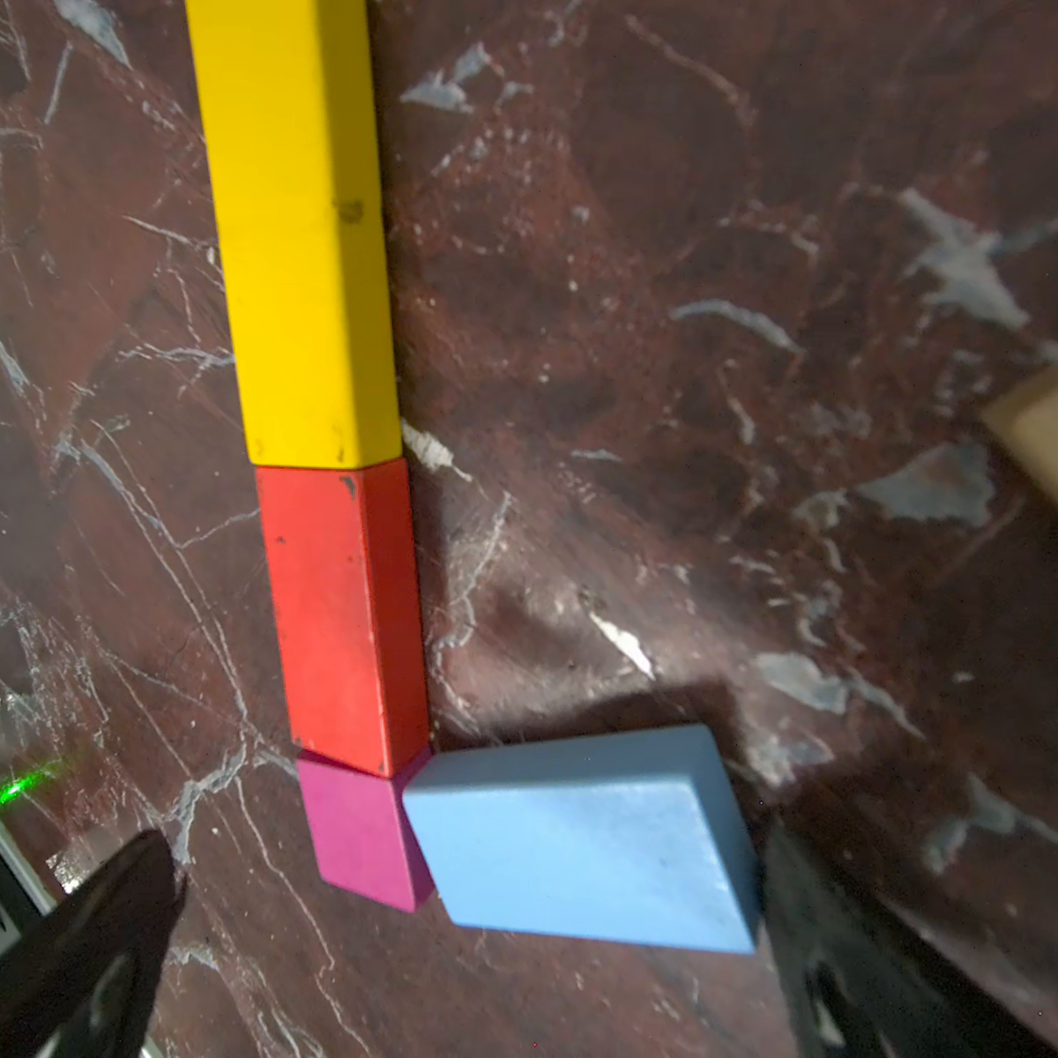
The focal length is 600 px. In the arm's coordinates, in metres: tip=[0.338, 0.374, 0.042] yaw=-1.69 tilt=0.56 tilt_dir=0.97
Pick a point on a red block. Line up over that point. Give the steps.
Red block: pixel (346, 606)
Where the gripper would land: (507, 801)
Error right in the image ≈ -0.036 m
Error up in the image ≈ 0.029 m
Image right, in the arm's axes = (cos(yaw), sin(yaw)) = (cos(-1.69), sin(-1.69)) = (-0.119, -0.993)
Image up, in the arm's axes = (-sin(yaw), cos(yaw)) = (0.993, -0.119)
Move = error right * image right + error up * image up = -0.036 * (-0.119, -0.993) + 0.029 * (0.993, -0.119) = (0.033, 0.032) m
Goal = tip + move = (0.338, 0.374) + (0.033, 0.032) = (0.371, 0.406) m
Length of the move = sqrt(0.033^2 + 0.032^2) = 0.046 m
Lined up to begin with (within 0.02 m)? 0.046 >= 0.02, so no
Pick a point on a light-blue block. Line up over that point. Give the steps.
Light-blue block: pixel (583, 834)
Where the gripper would land: (507, 801)
Error right in the image ≈ 0.014 m
Error up in the image ≈ -0.001 m
Image right, in the arm's axes = (cos(yaw), sin(yaw)) = (cos(-1.69), sin(-1.69)) = (-0.119, -0.993)
Image up, in the arm's axes = (-sin(yaw), cos(yaw)) = (0.993, -0.119)
Move = error right * image right + error up * image up = 0.014 * (-0.119, -0.993) + (-0.001) * (0.993, -0.119) = (-0.003, -0.014) m
Goal = tip + move = (0.338, 0.374) + (-0.003, -0.014) = (0.335, 0.360) m
Length of the move = sqrt((-0.003)^2 + (-0.014)^2) = 0.014 m
Lined up to begin with (within 0.02 m)? 0.014 < 0.02, so yes
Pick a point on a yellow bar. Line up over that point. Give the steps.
Yellow bar: pixel (303, 238)
Where the gripper would land: (507, 801)
Error right in the image ≈ -0.038 m
Error up in the image ≈ 0.091 m
Image right, in the arm's axes = (cos(yaw), sin(yaw)) = (cos(-1.69), sin(-1.69)) = (-0.119, -0.993)
Image up, in the arm's axes = (-sin(yaw), cos(yaw)) = (0.993, -0.119)
Move = error right * image right + error up * image up = -0.038 * (-0.119, -0.993) + 0.091 * (0.993, -0.119) = (0.095, 0.027) m
Goal = tip + move = (0.338, 0.374) + (0.095, 0.027) = (0.433, 0.401) m
Length of the move = sqrt(0.095^2 + 0.027^2) = 0.099 m
Lined up to begin with (within 0.02 m)? 0.099 >= 0.02, so no
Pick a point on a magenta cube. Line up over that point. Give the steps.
Magenta cube: pixel (358, 838)
Where the gripper would land: (507, 801)
Error right in the image ≈ -0.036 m
Error up in the image ≈ -0.024 m
Image right, in the arm's axes = (cos(yaw), sin(yaw)) = (cos(-1.69), sin(-1.69)) = (-0.119, -0.993)
Image up, in the arm's axes = (-sin(yaw), cos(yaw)) = (0.993, -0.119)
Move = error right * image right + error up * image up = -0.036 * (-0.119, -0.993) + (-0.024) * (0.993, -0.119) = (-0.020, 0.039) m
Goal = tip + move = (0.338, 0.374) + (-0.020, 0.039) = (0.318, 0.413) m
Length of the move = sqrt((-0.020)^2 + 0.039^2) = 0.044 m
Lined up to begin with (within 0.02 m)? 0.044 >= 0.02, so no
